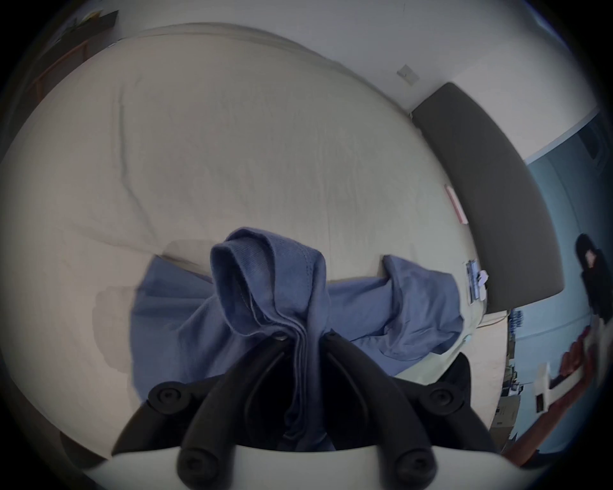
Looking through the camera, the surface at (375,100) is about 0.647 m away.
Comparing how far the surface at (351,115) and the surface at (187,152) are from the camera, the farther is the surface at (351,115).
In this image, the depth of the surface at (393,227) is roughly 0.301 m.
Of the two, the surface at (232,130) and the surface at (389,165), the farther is the surface at (389,165).
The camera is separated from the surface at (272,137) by 0.232 m.
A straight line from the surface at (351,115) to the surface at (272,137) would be 0.320 m long.
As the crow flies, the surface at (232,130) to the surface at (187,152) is 0.073 m.
